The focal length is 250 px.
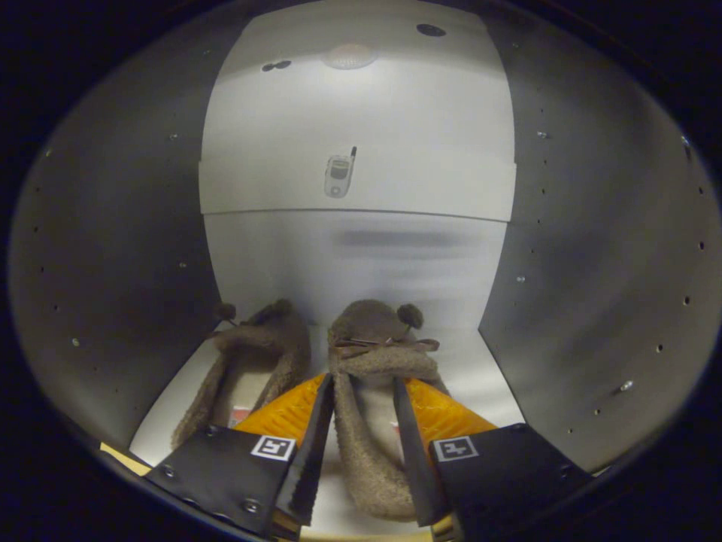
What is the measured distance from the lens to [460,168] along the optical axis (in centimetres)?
21.3

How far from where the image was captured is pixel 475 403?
16.7cm

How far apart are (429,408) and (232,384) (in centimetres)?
16.7

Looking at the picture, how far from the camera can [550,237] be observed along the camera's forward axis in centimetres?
14.8

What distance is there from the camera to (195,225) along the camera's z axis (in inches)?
9.35

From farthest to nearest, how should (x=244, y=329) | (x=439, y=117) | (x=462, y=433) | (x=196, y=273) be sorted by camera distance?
(x=196, y=273), (x=439, y=117), (x=244, y=329), (x=462, y=433)

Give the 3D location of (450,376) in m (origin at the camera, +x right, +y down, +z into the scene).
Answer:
(0.085, 0.115, 0.203)

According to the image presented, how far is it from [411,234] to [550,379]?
201 mm

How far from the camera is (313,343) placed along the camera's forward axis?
10.35 inches

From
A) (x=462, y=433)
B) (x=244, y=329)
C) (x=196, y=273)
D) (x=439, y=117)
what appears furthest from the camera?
(x=196, y=273)

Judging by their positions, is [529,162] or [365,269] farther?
[365,269]

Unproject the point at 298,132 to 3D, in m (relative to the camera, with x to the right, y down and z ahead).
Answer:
(-0.066, -0.164, 0.210)

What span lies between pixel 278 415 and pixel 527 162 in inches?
11.18

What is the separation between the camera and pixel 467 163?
8.26 inches

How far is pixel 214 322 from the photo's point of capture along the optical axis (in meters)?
0.280

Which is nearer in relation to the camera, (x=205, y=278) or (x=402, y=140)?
(x=402, y=140)

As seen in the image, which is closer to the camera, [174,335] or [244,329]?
[244,329]

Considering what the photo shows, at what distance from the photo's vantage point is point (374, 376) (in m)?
0.137

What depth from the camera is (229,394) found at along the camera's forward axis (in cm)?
15.9

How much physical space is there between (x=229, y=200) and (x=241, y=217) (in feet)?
0.089

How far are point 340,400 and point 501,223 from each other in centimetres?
24.1

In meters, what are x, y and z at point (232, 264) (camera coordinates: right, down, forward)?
(-0.160, -0.010, 0.276)

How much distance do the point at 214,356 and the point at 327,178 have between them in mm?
247
